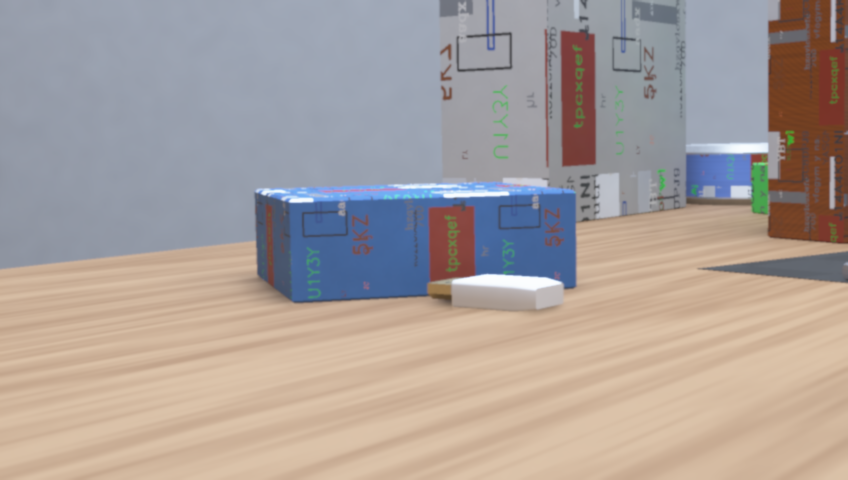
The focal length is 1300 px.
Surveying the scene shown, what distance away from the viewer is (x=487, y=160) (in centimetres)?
63.7

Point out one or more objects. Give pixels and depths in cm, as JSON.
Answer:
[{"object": "plug", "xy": [499, 292], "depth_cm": 33.1}]

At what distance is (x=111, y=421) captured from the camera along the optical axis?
21.1cm

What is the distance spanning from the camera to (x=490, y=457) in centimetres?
18.3

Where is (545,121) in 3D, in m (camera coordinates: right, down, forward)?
(0.058, -0.056, 0.616)

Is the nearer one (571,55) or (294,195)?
(294,195)

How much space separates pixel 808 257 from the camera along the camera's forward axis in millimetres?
449

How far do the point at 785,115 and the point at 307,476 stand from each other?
38.9 cm

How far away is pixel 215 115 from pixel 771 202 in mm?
2548

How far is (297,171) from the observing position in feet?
9.87

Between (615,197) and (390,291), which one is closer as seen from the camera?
(390,291)

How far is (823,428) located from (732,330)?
0.10 meters

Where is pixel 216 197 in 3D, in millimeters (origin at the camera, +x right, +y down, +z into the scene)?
(-480, -98, 3002)

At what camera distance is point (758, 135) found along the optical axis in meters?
3.08

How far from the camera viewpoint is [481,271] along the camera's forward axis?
367 mm

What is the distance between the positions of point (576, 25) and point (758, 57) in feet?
8.37

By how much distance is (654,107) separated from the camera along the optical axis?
70.5 centimetres

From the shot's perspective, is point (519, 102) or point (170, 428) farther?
point (519, 102)
